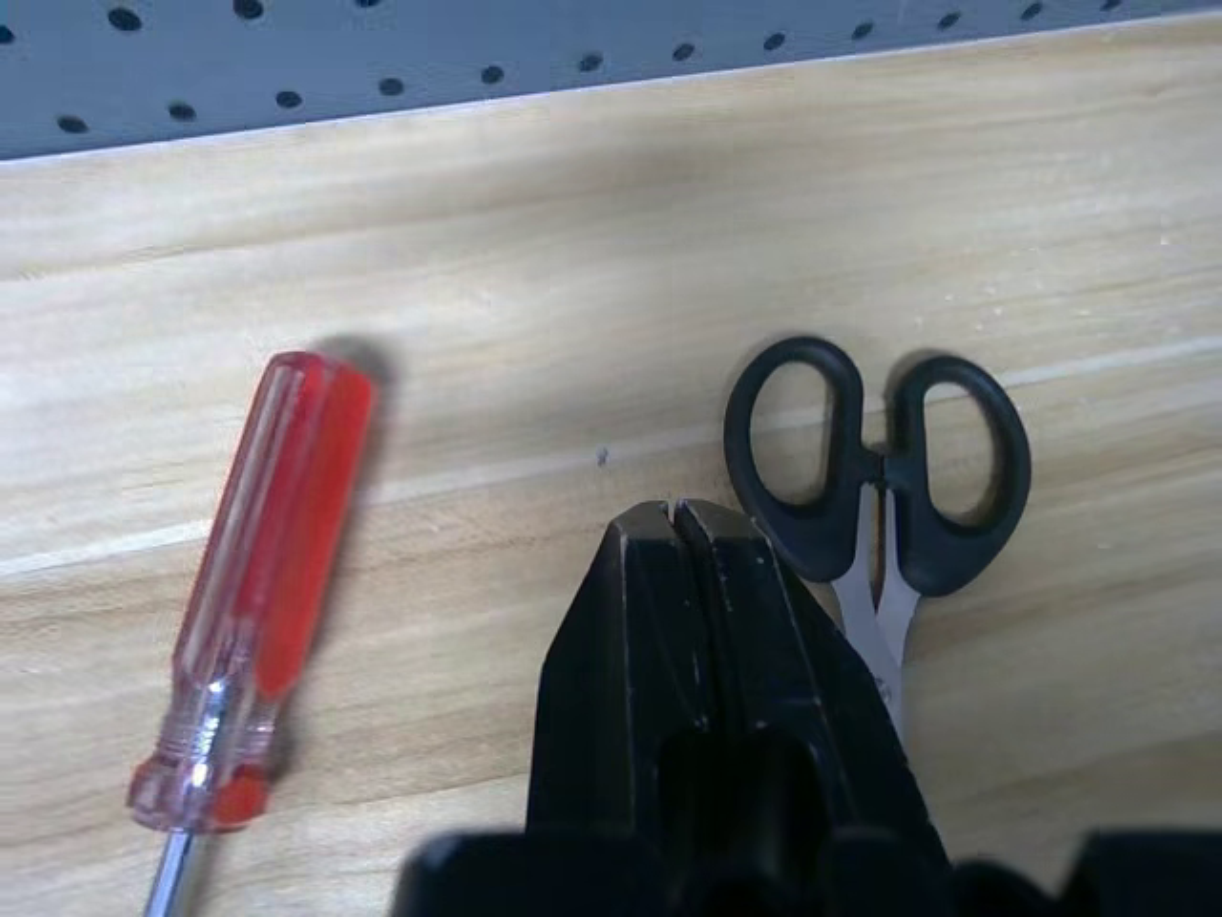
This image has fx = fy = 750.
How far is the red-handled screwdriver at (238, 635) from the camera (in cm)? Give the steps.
Physical span ≈ 2.2 cm
Endpoints: (185, 619), (303, 656)
Span in pixels = √((303 − 185)² + (656 − 619)²) = 124 px
Distance from the camera = focal length × physical span / span in pixels = 750 × 2.2 / 124 = 13.3 cm
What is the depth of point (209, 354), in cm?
16.6
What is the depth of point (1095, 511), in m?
0.16
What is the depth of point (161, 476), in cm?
15.7
